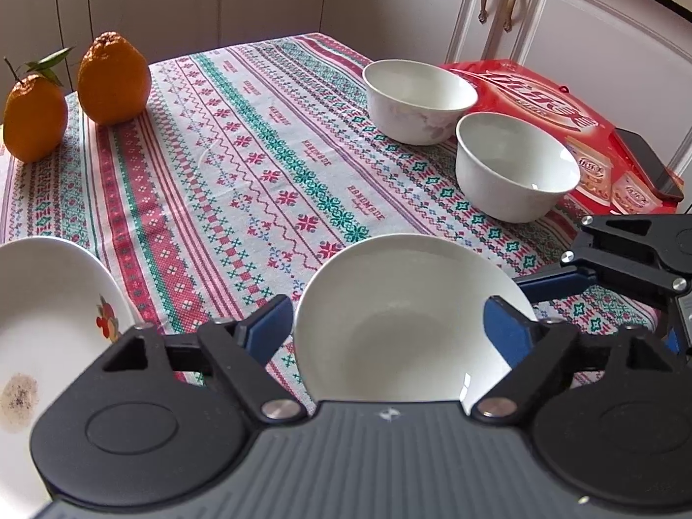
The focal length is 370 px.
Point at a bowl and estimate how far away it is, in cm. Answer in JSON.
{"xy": [397, 84], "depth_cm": 36.4}
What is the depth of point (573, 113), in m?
0.534
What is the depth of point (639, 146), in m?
0.495
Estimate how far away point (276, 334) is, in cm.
11.7
